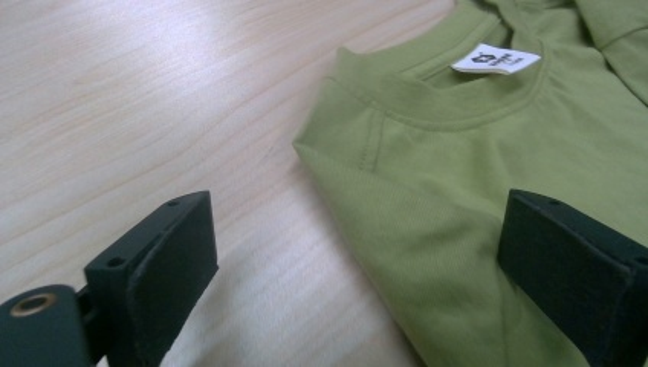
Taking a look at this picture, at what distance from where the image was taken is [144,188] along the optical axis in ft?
0.426

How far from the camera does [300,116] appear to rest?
156mm

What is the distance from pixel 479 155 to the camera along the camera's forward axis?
0.476 ft

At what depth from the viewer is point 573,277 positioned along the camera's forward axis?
7.0cm

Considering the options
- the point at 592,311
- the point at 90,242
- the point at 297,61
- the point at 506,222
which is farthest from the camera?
the point at 297,61

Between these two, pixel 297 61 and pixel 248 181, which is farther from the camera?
pixel 297 61

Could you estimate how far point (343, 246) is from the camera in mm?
125

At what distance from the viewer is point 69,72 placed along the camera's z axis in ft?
0.511

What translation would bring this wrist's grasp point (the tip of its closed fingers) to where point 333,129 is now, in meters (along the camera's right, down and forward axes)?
(-0.005, -0.031, 0.031)

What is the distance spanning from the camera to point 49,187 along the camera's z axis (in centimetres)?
12.6

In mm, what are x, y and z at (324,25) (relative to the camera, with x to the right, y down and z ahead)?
(0, -92, 192)

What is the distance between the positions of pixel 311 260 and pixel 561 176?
0.116 metres

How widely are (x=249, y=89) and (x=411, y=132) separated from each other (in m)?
0.080

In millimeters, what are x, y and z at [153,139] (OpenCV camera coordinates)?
(-73, -19, 141)

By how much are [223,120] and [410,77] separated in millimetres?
94

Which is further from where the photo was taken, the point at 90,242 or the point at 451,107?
the point at 451,107

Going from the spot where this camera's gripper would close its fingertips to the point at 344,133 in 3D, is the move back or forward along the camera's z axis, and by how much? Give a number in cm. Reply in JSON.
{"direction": "forward", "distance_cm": 3.1}

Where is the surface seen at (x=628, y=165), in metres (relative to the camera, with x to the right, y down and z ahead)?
(0.145, -0.009, 0.156)

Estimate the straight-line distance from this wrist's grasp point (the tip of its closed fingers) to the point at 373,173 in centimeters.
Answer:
2.1

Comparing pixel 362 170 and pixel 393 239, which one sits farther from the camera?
pixel 362 170

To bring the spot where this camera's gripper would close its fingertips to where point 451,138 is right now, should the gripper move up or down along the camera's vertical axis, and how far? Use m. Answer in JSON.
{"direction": "up", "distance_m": 0.029}

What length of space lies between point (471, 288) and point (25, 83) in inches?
7.93

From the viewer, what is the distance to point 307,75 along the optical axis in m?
0.170

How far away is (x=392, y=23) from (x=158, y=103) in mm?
140

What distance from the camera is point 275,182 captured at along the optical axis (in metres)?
0.137

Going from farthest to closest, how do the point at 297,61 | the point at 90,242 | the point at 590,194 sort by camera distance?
1. the point at 297,61
2. the point at 590,194
3. the point at 90,242

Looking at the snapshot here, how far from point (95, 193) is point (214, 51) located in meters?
0.091
